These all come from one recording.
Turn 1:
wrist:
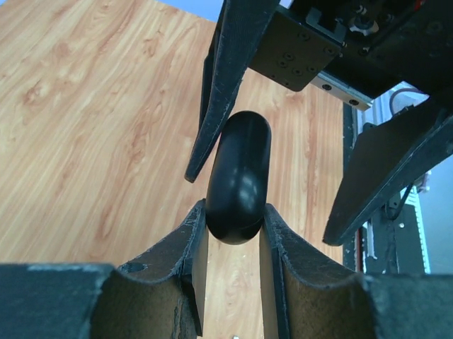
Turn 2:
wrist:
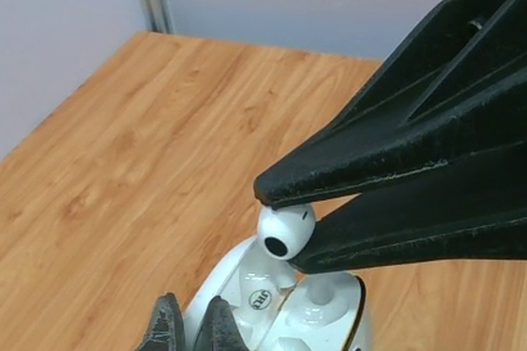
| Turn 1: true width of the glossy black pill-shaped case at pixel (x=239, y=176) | 0.023 m |
